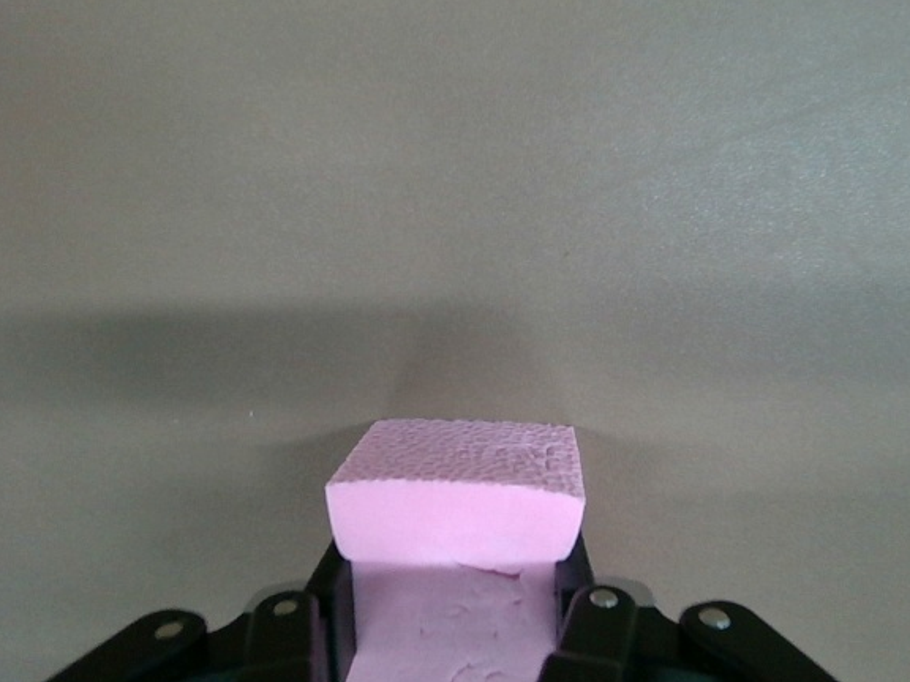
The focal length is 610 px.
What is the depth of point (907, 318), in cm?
18.0
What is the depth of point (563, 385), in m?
0.186
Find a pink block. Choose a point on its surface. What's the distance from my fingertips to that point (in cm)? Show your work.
Where the fingertips would meet: at (459, 546), depth ≈ 16.4 cm
Pink block: at (430, 491), depth ≈ 12.9 cm
Ahead = object depth - fingertip depth = 12.9 - 16.4 = -3.5 cm
Right of the fingertips ≈ -0.4 cm
Down from the fingertips ≈ -2.4 cm
Distance = √(ahead² + right² + down²) = √((-3.5)² + (-0.4)² + (-2.4)²) = 4.3 cm
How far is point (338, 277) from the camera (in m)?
0.186
